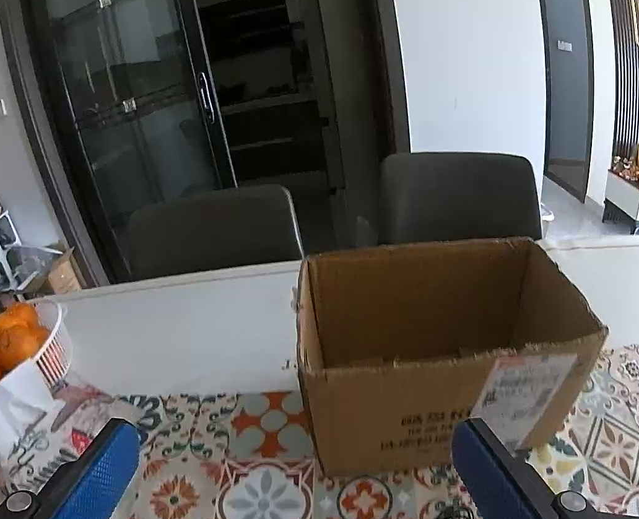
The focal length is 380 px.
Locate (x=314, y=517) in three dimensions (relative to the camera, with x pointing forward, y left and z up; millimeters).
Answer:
(281, 1, -226)

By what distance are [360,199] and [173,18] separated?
3.793 feet

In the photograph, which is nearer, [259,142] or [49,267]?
[49,267]

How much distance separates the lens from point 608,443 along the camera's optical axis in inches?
11.14

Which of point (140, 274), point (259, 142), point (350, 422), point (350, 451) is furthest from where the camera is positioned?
point (259, 142)

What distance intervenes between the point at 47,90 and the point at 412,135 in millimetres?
1606

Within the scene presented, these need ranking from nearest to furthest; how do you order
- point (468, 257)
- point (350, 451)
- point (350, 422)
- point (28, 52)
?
point (350, 422), point (350, 451), point (468, 257), point (28, 52)

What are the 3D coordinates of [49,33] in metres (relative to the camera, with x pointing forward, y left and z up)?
(1.166, 1.161, 1.087)

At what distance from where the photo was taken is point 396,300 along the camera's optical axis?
0.386 m

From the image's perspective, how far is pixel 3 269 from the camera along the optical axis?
1.402 m

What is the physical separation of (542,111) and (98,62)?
186.4 cm

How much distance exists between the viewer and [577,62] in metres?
2.761

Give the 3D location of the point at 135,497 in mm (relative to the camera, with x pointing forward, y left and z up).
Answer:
(304, 190, -242)

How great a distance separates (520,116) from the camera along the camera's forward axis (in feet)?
4.353

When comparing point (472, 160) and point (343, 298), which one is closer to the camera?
point (343, 298)

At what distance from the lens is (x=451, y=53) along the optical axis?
1219 millimetres

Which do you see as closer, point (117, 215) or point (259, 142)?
point (117, 215)

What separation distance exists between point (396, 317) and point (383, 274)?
0.057 m

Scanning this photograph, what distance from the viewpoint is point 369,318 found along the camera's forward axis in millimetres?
397

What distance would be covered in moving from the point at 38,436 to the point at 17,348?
6.36 inches

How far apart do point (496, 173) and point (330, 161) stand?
1.014m

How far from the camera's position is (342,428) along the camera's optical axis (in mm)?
266

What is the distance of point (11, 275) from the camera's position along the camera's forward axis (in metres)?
1.430
